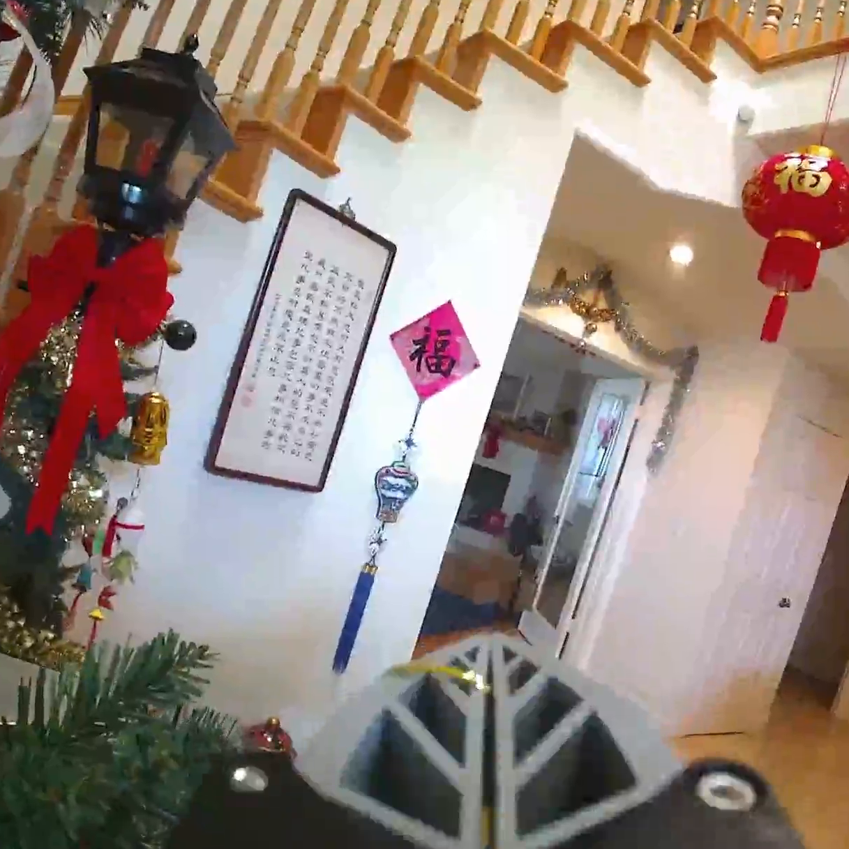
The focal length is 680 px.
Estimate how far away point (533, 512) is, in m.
4.655
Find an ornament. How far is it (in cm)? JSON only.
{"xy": [805, 199], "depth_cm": 193.8}
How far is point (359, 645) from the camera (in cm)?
198.9
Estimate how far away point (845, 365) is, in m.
3.699
